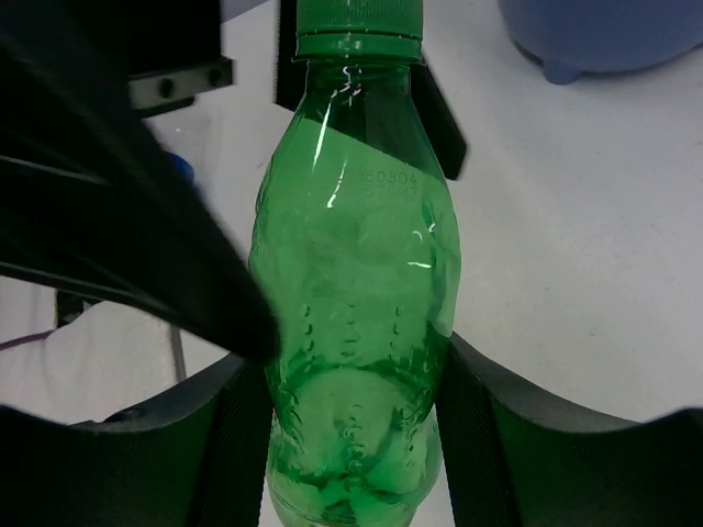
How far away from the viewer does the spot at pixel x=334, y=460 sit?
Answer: I'd say 11.3 centimetres.
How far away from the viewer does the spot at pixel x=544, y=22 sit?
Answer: I'd say 34.2 centimetres.
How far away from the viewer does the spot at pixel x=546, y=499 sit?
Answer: I'd say 6.1 centimetres.
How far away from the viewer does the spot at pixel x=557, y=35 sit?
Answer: I'd say 34.2 centimetres.
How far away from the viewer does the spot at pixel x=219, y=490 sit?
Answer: I'd say 7.9 centimetres.
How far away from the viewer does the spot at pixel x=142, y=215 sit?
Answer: I'd say 6.2 centimetres.
